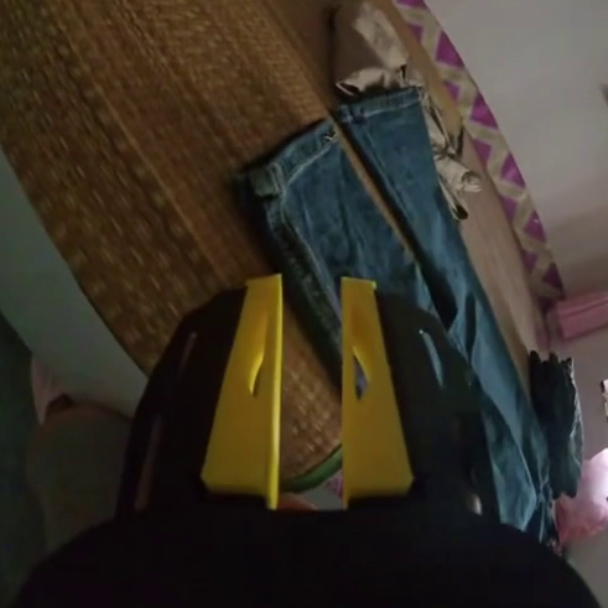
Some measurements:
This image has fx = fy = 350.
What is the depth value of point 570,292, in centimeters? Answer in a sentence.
From where the picture was taken, point 570,292 is about 197.7 cm away.
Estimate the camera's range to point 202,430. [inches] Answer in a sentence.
The distance between the lens and point 202,430 is 2.9 in.
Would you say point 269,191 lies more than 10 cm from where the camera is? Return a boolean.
true
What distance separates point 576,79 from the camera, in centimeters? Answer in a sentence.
From the lens, point 576,79 is about 128.2 cm away.
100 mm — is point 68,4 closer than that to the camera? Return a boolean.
false
